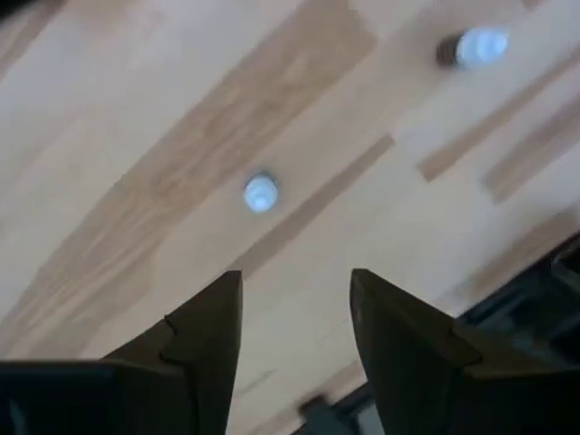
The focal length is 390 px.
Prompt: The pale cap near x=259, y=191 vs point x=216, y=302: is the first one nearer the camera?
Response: No

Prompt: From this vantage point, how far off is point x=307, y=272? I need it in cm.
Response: Maybe 27.8 cm.

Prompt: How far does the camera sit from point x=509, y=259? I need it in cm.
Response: Depth: 28.5 cm.

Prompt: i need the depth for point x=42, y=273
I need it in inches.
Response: It's about 10.4 in away.

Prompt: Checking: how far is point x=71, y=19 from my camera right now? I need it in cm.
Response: It's roughly 21.5 cm from the lens.

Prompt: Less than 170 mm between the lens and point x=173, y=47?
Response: No

